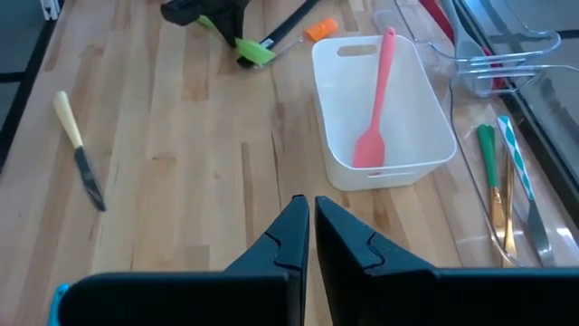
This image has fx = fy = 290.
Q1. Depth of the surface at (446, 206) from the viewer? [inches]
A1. 14.5 in.

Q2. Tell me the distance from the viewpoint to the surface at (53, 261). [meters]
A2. Somewhere near 0.332 m.

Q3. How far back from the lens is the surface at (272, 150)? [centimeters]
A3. I'd say 40.5 cm.

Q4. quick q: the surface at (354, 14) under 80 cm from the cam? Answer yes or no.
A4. Yes

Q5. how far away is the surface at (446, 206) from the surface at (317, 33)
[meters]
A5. 0.344 m

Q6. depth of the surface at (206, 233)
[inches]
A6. The surface at (206, 233) sits about 13.8 in away.

